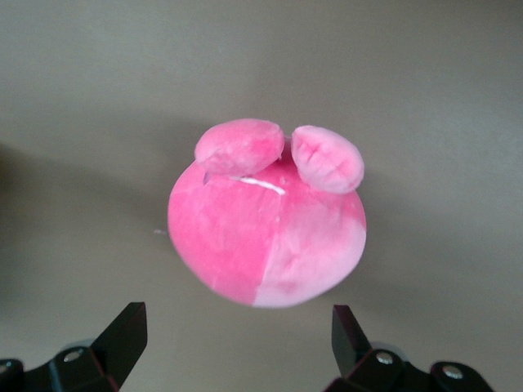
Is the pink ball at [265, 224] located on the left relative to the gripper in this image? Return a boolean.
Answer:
False
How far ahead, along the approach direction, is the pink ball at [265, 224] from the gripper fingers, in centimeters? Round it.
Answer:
~7 centimeters
